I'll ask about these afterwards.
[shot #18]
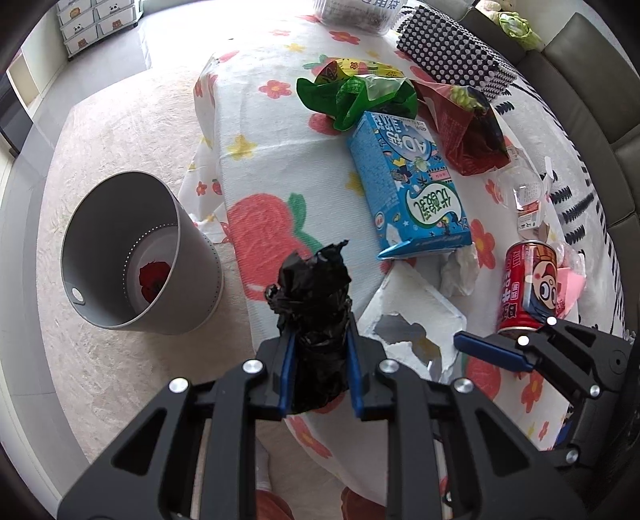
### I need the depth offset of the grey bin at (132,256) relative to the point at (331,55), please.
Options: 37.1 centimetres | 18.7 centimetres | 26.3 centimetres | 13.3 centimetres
18.7 centimetres

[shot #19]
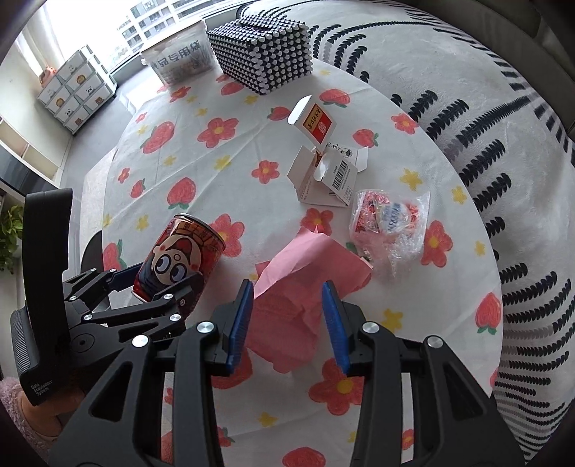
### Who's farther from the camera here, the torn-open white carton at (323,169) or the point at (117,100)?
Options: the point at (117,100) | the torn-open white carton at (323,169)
the point at (117,100)

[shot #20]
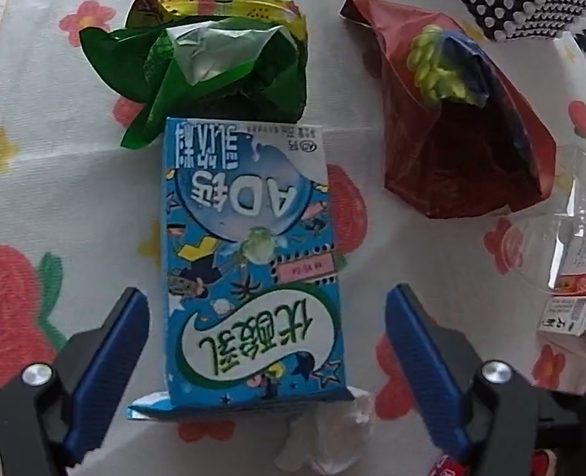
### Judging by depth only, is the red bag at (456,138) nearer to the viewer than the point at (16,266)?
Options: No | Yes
No

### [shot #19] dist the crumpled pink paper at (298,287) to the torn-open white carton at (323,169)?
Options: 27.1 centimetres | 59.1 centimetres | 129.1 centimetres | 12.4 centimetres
12.4 centimetres

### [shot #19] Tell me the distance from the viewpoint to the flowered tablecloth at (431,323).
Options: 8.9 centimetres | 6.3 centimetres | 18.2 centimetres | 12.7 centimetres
18.2 centimetres

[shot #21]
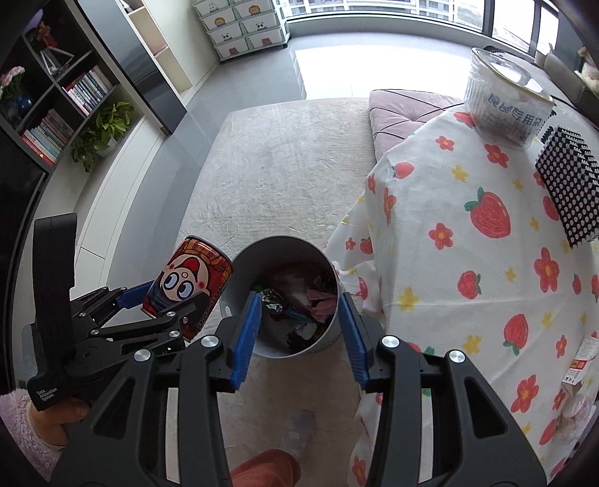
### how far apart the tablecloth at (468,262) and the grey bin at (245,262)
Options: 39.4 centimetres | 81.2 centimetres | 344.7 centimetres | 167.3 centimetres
39.4 centimetres

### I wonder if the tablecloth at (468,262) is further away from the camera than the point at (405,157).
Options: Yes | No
No

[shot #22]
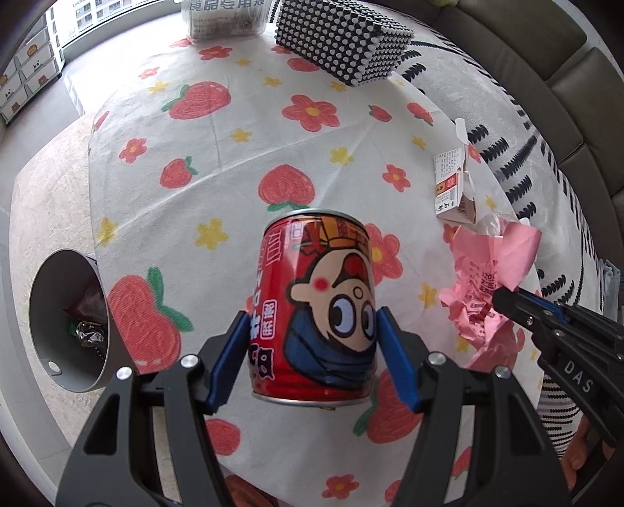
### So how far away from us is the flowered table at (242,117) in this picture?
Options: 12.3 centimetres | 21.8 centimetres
21.8 centimetres

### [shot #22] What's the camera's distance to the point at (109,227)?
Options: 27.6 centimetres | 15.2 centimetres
15.2 centimetres

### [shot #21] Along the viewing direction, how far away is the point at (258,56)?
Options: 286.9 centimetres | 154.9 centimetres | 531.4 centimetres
154.9 centimetres

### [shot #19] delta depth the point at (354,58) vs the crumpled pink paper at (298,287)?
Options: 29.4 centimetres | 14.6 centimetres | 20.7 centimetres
20.7 centimetres

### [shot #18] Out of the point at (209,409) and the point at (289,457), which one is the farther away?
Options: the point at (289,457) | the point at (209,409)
the point at (289,457)

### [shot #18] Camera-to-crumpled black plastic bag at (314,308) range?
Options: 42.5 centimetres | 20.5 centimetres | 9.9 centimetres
9.9 centimetres

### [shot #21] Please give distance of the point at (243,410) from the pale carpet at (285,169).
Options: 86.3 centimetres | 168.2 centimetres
86.3 centimetres

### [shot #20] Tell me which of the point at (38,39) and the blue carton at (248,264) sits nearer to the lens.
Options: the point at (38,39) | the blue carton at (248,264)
the blue carton at (248,264)

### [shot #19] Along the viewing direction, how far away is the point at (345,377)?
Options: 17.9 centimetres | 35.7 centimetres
17.9 centimetres

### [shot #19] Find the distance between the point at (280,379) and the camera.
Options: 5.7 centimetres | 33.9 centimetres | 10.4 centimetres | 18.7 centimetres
18.7 centimetres

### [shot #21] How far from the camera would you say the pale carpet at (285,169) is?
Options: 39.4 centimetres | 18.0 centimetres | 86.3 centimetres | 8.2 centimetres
86.3 centimetres

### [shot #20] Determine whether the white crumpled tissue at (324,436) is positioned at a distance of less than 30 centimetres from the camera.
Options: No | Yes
Yes

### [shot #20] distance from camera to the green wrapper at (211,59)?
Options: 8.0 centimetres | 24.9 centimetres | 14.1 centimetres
14.1 centimetres

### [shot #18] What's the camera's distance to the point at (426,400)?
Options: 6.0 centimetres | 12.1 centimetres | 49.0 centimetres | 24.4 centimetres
6.0 centimetres

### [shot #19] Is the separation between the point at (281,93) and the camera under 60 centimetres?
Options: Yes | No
Yes

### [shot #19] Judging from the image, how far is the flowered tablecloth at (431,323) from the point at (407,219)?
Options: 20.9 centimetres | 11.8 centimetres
11.8 centimetres

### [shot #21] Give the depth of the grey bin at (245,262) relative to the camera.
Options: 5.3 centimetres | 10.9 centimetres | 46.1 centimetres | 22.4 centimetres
46.1 centimetres

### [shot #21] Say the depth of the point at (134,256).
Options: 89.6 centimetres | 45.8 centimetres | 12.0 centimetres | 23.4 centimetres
89.6 centimetres

